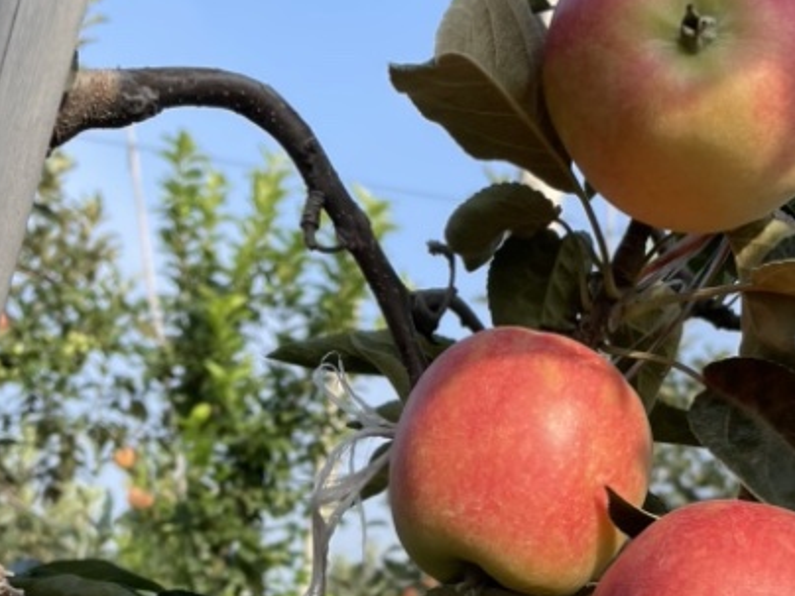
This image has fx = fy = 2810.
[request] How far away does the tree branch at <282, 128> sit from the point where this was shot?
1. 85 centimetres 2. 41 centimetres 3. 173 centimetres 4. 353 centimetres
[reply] 1.
